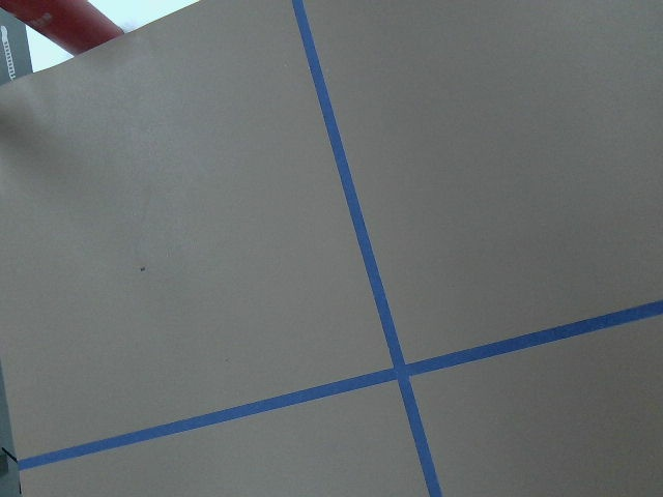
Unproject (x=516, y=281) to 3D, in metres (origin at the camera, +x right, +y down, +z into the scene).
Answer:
(0.150, 0.025, 0.389)

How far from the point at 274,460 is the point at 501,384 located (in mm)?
204

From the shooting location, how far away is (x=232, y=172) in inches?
17.91

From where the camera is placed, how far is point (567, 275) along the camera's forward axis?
0.38 m

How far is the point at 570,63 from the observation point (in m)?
0.40

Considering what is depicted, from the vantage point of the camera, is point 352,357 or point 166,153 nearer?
point 352,357

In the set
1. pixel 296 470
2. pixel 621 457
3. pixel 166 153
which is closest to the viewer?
pixel 621 457

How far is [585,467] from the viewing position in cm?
36.5

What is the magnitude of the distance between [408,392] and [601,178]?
0.762 feet

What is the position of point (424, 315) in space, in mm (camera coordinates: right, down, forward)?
(78, 54, 403)

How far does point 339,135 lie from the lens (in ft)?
1.43

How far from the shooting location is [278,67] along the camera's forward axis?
1.491 feet

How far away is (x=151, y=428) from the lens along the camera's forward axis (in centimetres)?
44.8

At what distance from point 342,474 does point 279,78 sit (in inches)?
14.17

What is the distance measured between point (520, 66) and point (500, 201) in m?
0.12

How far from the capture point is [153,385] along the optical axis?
17.79 inches

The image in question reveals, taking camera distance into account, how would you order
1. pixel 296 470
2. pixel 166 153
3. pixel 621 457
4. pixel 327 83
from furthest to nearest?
pixel 166 153 > pixel 327 83 > pixel 296 470 > pixel 621 457

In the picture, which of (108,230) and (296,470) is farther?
(108,230)

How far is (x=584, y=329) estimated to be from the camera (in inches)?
14.75

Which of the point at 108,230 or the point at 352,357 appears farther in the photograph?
the point at 108,230

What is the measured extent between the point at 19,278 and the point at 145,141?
19.6 cm

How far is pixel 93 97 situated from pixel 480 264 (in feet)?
1.38

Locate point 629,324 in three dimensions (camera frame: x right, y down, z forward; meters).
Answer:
(0.228, 0.057, 0.368)
